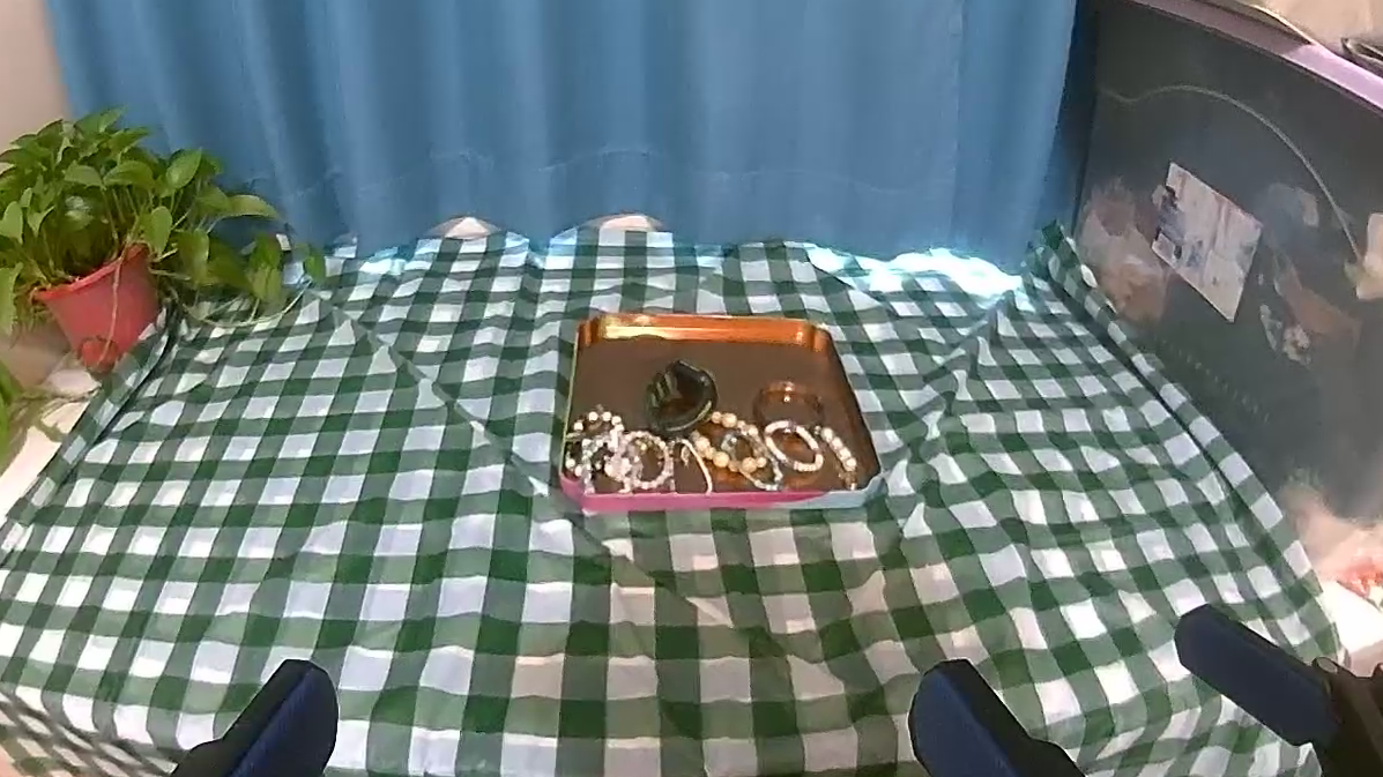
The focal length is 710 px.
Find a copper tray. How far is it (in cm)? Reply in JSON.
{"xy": [750, 352], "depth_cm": 68.7}
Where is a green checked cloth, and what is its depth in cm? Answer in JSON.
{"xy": [686, 690], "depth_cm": 41.6}
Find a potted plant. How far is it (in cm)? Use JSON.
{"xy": [89, 228], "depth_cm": 56.6}
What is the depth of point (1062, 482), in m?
0.538
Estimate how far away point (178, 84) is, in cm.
64.8
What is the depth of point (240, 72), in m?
0.650
